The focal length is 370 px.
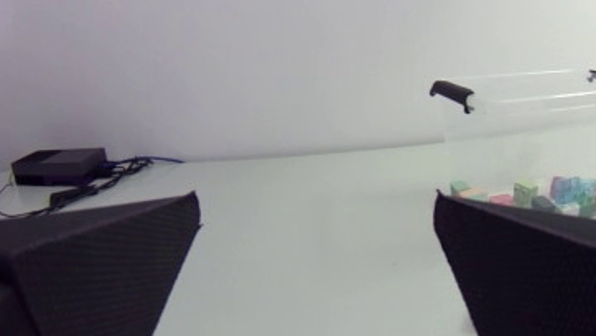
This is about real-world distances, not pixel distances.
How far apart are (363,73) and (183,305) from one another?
0.582m

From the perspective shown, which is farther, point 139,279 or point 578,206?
point 578,206

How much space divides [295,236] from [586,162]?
385mm

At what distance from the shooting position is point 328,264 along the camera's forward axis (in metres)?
0.421

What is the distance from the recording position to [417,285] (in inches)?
14.20

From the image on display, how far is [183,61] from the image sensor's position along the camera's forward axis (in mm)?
768

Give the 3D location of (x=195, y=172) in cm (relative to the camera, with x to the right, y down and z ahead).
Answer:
(-21.8, 1.3, 77.4)

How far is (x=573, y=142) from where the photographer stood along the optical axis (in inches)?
13.41

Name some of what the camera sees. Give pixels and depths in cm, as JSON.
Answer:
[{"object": "container", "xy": [545, 124], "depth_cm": 33.1}]

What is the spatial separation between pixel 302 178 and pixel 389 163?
170 mm

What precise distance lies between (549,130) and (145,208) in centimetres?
39.8

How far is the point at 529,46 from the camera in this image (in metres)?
0.709

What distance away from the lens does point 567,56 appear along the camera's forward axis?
70.7 centimetres

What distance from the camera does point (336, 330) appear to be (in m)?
0.319

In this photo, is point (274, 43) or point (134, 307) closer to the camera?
point (134, 307)

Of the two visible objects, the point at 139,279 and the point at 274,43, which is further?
the point at 274,43

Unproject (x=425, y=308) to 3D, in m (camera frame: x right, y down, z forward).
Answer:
(0.118, 0.138, 0.325)

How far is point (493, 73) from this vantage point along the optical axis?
73.9 cm
